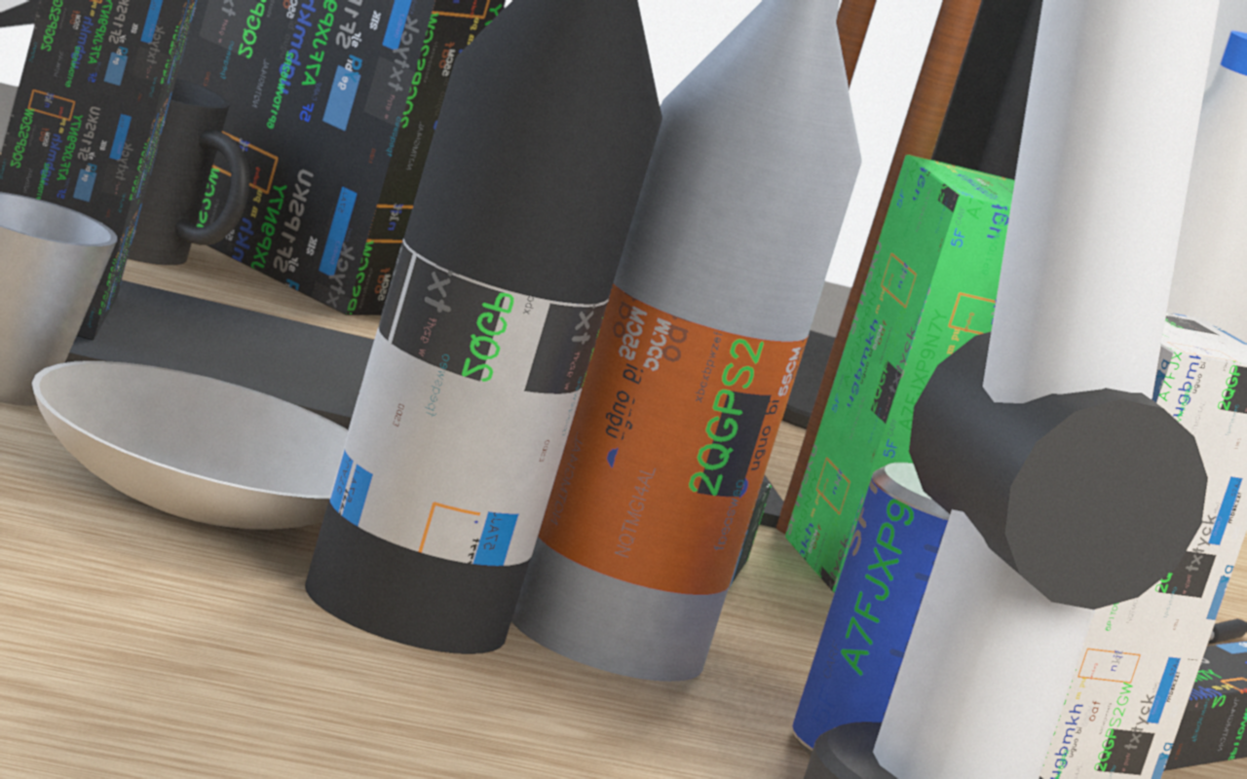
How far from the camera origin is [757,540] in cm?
193.5

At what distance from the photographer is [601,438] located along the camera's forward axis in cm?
165.3

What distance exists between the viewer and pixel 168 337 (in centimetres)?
195.3

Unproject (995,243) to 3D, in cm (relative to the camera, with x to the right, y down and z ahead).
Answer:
(17.4, -6.8, 185.0)

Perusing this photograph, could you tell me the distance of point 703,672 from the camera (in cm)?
170.4

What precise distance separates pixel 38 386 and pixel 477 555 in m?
0.226

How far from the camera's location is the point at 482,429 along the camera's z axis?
1600 mm

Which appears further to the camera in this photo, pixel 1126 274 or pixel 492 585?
pixel 492 585

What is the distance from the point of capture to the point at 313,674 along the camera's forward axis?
5.094 ft

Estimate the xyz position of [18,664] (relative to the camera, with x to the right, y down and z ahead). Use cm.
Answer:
(-22.5, 10.2, 146.7)

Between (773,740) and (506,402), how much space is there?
0.183 metres

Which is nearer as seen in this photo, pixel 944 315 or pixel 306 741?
pixel 306 741

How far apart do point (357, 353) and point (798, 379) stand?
328 mm

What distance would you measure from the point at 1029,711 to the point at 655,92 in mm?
296

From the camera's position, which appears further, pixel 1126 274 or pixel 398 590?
pixel 398 590

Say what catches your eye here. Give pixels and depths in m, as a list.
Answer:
- bowl (194, 442): 1.784 m

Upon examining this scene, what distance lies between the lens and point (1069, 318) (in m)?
1.468

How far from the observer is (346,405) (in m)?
1.927
